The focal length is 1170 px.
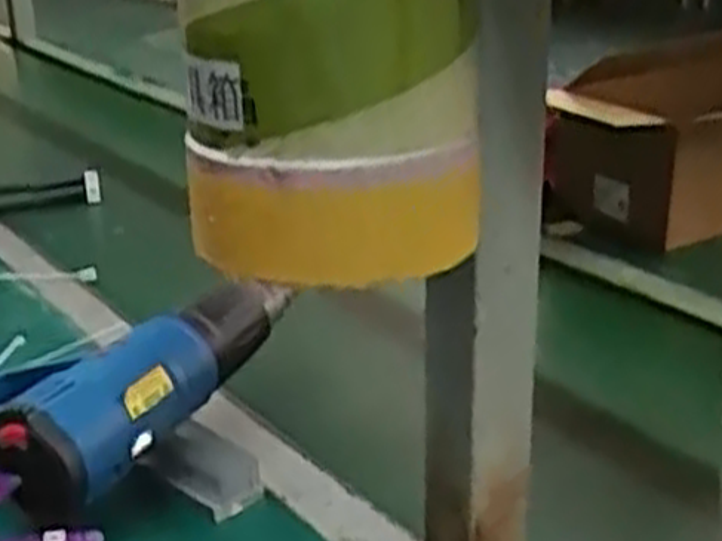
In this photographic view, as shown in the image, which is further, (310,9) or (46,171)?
(46,171)

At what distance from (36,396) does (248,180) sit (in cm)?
32.2

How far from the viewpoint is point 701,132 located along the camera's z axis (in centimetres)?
118.2

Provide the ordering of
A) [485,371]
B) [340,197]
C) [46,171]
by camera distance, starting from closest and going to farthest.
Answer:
[340,197]
[485,371]
[46,171]

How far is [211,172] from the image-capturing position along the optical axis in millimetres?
480

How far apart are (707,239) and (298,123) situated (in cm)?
87.8

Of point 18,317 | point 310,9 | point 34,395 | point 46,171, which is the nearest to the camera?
point 310,9

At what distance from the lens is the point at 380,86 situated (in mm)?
455

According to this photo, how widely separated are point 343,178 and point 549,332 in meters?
0.695

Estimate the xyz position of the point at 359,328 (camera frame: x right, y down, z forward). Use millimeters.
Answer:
(-1, 47, 952)

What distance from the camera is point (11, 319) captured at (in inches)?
42.75

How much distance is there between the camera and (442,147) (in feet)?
1.564

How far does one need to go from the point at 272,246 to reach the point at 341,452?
0.559 meters

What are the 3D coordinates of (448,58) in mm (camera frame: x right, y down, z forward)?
(35, -84, 473)

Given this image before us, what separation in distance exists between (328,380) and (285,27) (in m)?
0.570

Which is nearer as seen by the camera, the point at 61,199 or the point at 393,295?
the point at 393,295

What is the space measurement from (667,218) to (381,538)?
0.610 m

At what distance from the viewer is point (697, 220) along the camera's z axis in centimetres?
123.9

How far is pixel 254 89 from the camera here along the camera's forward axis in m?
0.460

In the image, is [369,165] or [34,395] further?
[34,395]

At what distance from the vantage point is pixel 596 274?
44.10 inches

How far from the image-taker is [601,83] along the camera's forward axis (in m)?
1.300

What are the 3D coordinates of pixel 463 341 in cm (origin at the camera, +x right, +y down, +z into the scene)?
(5.0, 3.5, 57.6)
